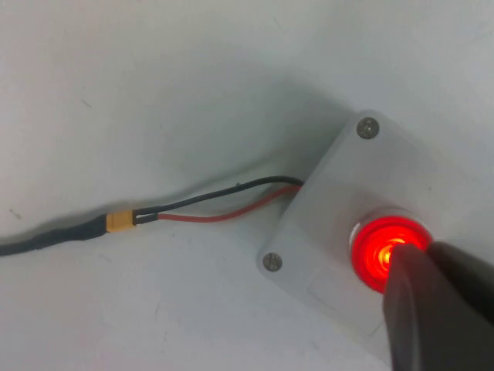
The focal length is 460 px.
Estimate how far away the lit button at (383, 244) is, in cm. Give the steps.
True span: about 2.4 cm
Edge pixels: (356, 272), (409, 218)
Apparent span = sqrt((409 - 356)^2 + (272 - 218)^2) = 76 px
Depth = focal length * true span / apparent span = 460 * 2.4 / 76 = 14.5 cm
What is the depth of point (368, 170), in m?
0.16
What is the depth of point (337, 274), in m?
0.17
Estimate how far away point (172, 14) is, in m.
0.24
